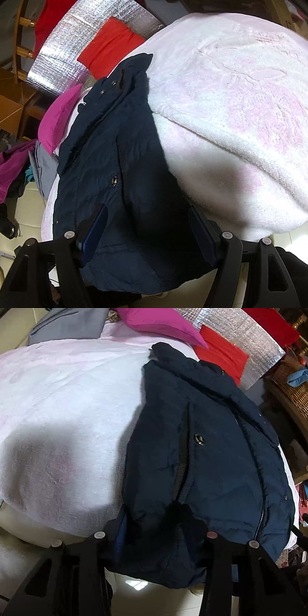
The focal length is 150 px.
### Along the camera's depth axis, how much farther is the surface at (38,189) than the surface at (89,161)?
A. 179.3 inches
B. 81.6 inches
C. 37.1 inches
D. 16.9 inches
D

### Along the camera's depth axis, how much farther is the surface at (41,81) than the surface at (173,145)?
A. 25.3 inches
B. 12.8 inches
A

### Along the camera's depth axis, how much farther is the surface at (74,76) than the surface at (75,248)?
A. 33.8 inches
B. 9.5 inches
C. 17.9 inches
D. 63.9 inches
A

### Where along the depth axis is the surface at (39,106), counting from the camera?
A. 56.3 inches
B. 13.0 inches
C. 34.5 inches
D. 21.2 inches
C

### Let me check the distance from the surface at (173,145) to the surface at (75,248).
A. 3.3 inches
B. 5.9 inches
B

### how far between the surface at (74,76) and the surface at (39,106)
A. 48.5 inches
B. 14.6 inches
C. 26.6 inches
B

